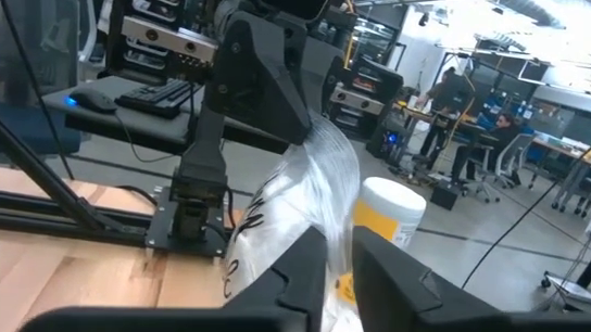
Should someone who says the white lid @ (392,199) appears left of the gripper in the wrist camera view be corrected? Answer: yes
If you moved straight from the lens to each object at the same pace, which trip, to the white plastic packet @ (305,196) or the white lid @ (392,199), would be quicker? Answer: the white plastic packet
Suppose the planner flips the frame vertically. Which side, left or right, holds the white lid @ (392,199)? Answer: right
